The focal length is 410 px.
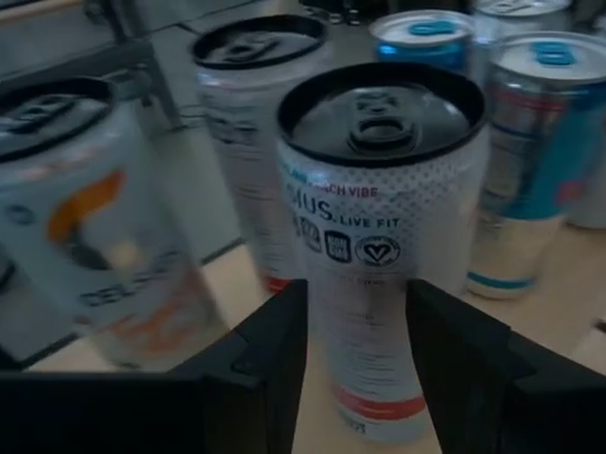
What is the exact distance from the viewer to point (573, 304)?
22.5cm

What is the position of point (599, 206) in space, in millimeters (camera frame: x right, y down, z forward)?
(185, -13, 243)

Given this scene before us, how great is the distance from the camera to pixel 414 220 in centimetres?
9.5

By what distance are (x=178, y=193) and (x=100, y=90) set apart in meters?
1.995

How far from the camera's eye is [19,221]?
121 mm

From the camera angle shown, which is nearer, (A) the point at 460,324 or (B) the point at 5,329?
(A) the point at 460,324

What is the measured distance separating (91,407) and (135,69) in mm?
2592

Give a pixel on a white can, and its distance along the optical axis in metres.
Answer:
(378, 240), 0.099 metres

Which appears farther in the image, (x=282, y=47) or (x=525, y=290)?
(x=525, y=290)

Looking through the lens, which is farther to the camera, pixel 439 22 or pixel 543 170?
pixel 439 22

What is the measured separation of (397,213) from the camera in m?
0.094

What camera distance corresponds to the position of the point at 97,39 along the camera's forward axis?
222.5cm

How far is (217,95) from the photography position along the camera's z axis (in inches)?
5.61

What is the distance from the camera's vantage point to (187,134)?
2.512m

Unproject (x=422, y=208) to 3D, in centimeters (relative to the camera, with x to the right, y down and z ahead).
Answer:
(2.8, -0.4, 9.3)

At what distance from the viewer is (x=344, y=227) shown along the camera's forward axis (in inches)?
3.91

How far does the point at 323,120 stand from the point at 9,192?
0.286ft

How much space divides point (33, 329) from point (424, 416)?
1.753 meters
